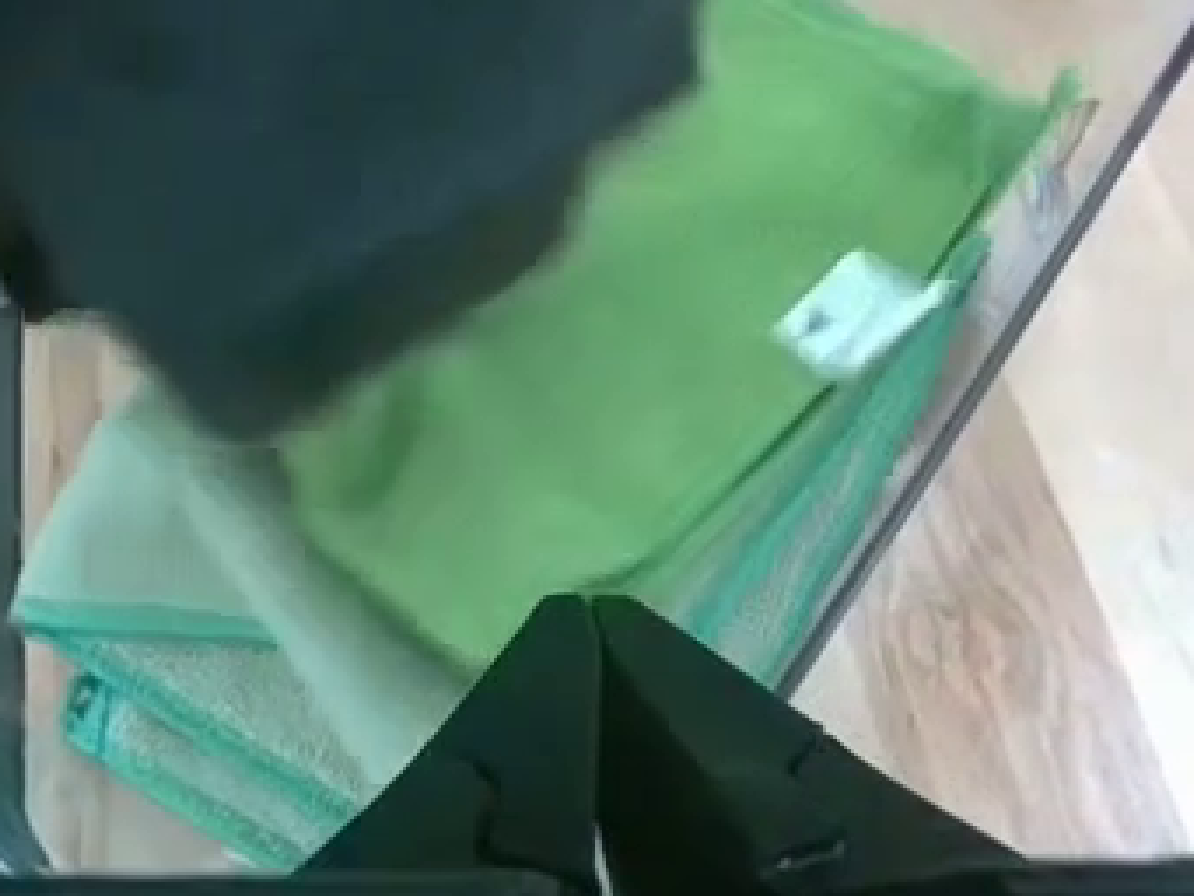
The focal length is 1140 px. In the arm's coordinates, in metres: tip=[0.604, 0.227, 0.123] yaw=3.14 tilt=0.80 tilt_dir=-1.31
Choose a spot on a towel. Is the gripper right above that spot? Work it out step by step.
Towel: pixel (446, 439)
Where the gripper would land: (694, 779)
Offset right in the image ≈ -0.040 m
Offset up in the image ≈ 0.062 m
Image right, in the arm's axes = (cos(yaw), sin(yaw)) = (cos(3.14), sin(3.14)) = (-1.000, 0.002)
Image up, in the arm's axes = (-sin(yaw), cos(yaw)) = (-0.002, -1.000)
Move = offset right · image right + offset up · image up = -0.040 · (-1.000, 0.002) + 0.062 · (-0.002, -1.000) = (0.040, -0.062) m
Goal = tip + move = (0.604, 0.227) + (0.040, -0.062) = (0.644, 0.165) m
Distance to move = √(0.040² + (-0.062)²) = 0.074 m
Lined up (within 0.02 m)? 0.074 ≥ 0.02, so no
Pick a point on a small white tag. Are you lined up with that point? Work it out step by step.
Small white tag: pixel (866, 306)
Where the gripper would land: (694, 779)
Offset right in the image ≈ 0.044 m
Offset up in the image ≈ 0.091 m
Image right, in the arm's axes = (cos(yaw), sin(yaw)) = (cos(3.14), sin(3.14)) = (-1.000, 0.002)
Image up, in the arm's axes = (-sin(yaw), cos(yaw)) = (-0.002, -1.000)
Move = offset right · image right + offset up · image up = 0.044 · (-1.000, 0.002) + 0.091 · (-0.002, -1.000) = (-0.044, -0.091) m
Goal = tip + move = (0.604, 0.227) + (-0.044, -0.091) = (0.560, 0.136) m
Distance to move = √((-0.044)² + (-0.091)²) = 0.101 m
Lined up (within 0.02 m)? 0.101 ≥ 0.02, so no
